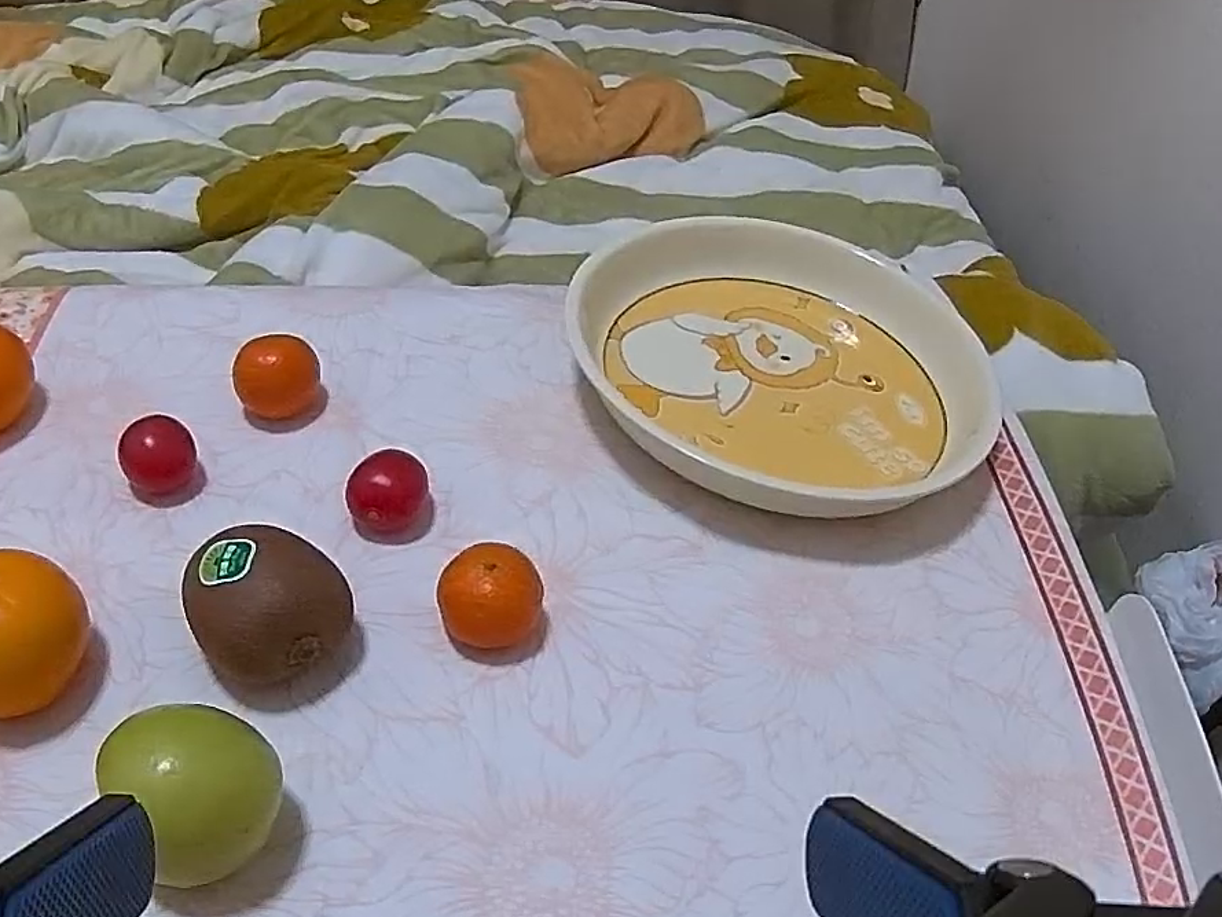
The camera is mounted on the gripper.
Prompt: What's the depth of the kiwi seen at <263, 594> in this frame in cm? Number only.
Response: 32.3

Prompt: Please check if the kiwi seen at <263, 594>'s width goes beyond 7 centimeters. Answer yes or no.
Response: No

